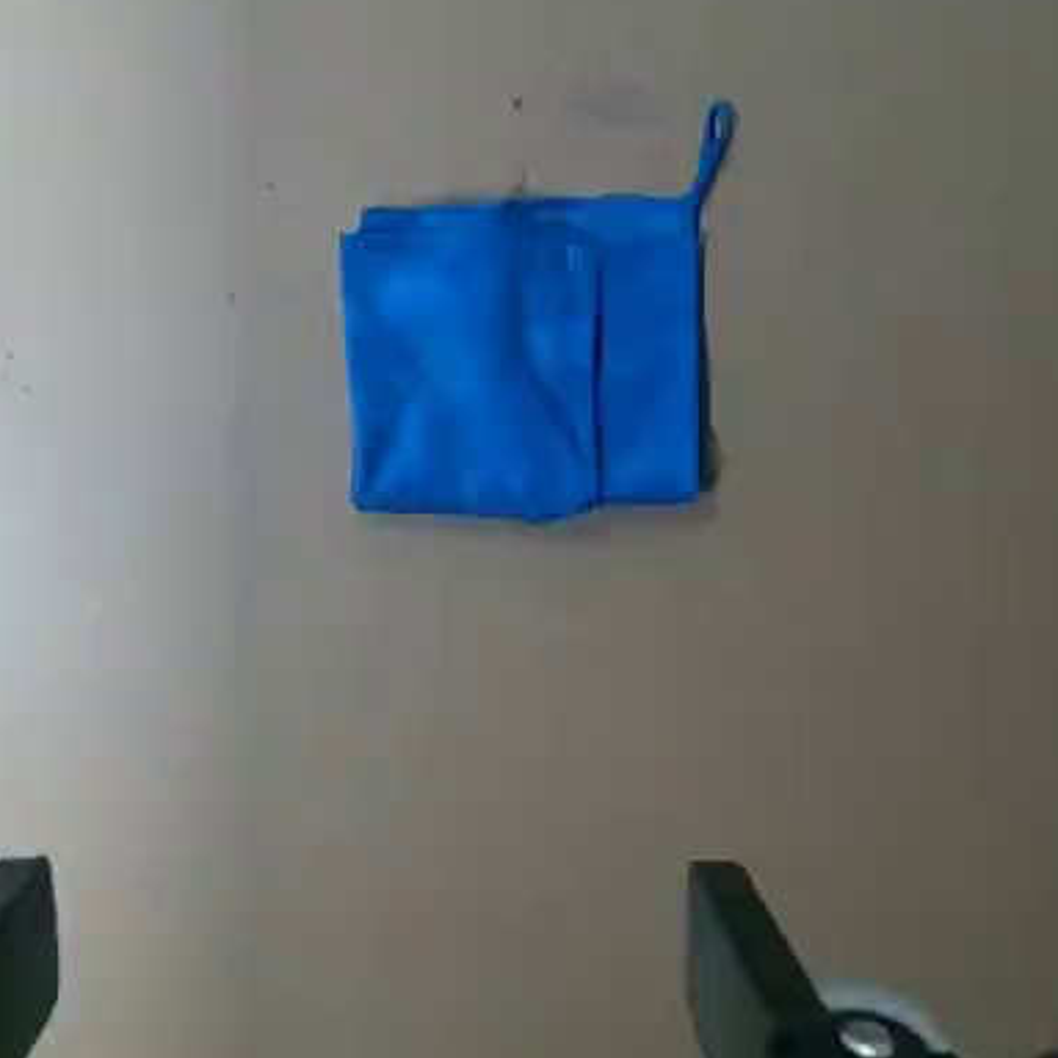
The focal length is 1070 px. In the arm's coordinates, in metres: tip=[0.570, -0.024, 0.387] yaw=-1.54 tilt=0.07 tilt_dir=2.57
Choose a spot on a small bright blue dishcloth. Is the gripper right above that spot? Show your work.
Small bright blue dishcloth: at (529, 382)
Where the gripper would land: (452, 477)
Error right in the image ≈ 0.036 m
Error up in the image ≈ 0.045 m
Image right, in the arm's axes = (cos(yaw), sin(yaw)) = (cos(-1.54), sin(-1.54)) = (0.031, -1.000)
Image up, in the arm's axes = (-sin(yaw), cos(yaw)) = (1.000, 0.031)
Move = error right × image right + error up × image up = 0.036 × (0.031, -1.000) + 0.045 × (1.000, 0.031) = (0.046, -0.035) m
Goal = tip + move = (0.570, -0.024) + (0.046, -0.035) = (0.616, -0.059) m
Distance to move = √(0.046² + (-0.035)²) = 0.058 m
Lined up (within 0.02 m)? 0.058 ≥ 0.02, so no
